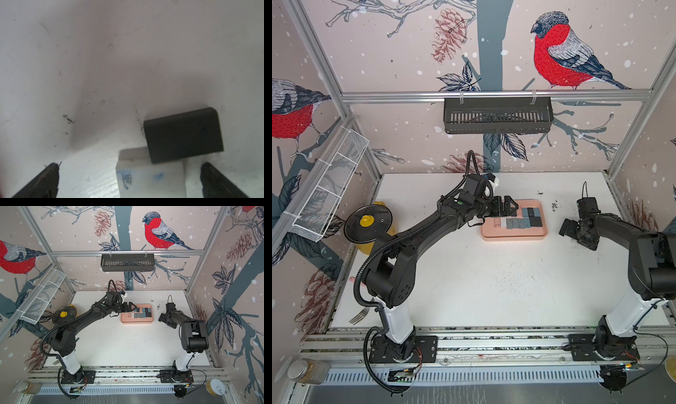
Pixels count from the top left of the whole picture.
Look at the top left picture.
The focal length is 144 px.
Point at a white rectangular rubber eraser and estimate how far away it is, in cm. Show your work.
Position in the image: (150, 181)
Endpoints: (117, 181), (184, 177)
Span in pixels = √((184 - 117)² + (181 - 177)²) = 67 px
Actual span ≈ 4.4 cm
Depth = focal length · actual span / span in pixels = 144 · 4.4 / 67 = 9.5 cm
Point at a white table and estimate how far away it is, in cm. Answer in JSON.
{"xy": [148, 28], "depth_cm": 9.2}
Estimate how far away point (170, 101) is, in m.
0.096
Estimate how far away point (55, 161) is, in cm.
11.2
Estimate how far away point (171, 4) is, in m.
0.088
